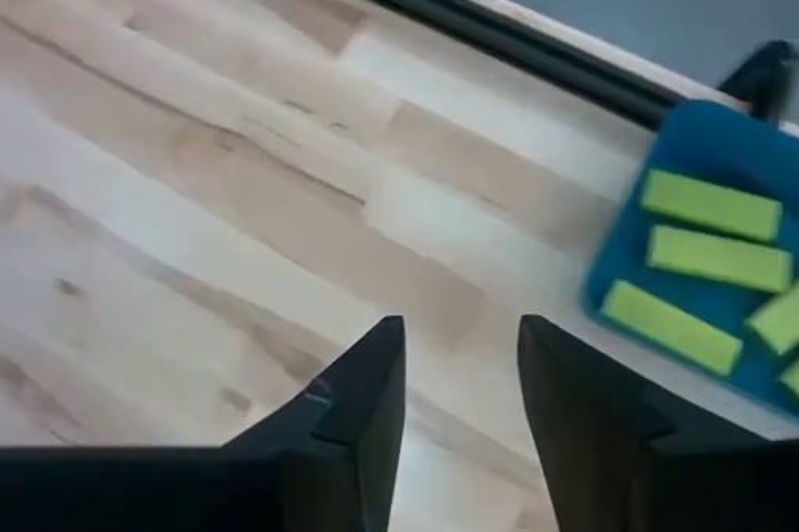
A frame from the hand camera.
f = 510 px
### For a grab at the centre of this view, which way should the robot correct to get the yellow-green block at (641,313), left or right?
Right.

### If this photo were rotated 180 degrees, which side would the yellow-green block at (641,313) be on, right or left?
Left.

